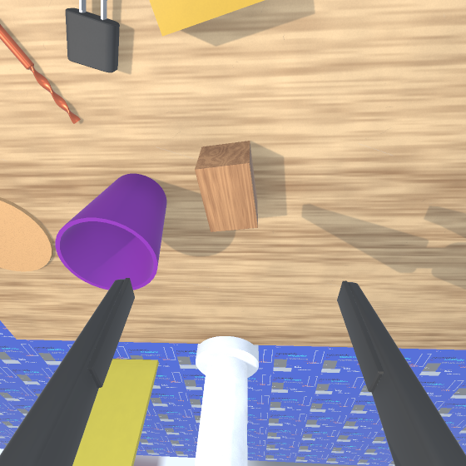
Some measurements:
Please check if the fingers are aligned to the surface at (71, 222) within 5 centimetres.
No
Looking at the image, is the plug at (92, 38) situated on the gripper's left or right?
Left
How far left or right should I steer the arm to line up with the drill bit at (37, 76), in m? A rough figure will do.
Left 0.14 metres
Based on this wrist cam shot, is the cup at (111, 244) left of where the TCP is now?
Yes
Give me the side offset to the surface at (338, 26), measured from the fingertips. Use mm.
Right 63 millimetres
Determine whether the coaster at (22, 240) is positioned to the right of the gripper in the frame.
No
